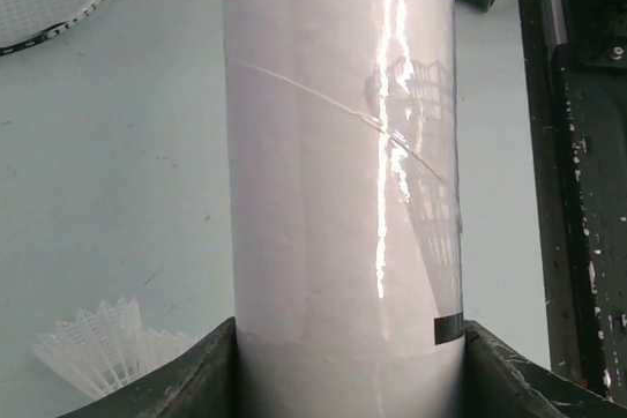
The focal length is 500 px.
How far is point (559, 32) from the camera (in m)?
0.46
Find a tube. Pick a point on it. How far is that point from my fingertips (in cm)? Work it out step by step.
Where the fingertips would meet: pixel (355, 331), depth ≈ 14.9 cm
Tube: pixel (342, 166), depth ≈ 10.5 cm
Ahead = object depth - fingertip depth = 10.5 - 14.9 = -4.4 cm
Right of the fingertips ≈ -0.2 cm
Down from the fingertips ≈ -4.0 cm
Distance = sqrt(ahead^2 + right^2 + down^2) = sqrt((-4.4)^2 + (-0.2)^2 + (-4.0)^2) = 5.9 cm
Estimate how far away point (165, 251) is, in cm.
35.7
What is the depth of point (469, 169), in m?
0.39
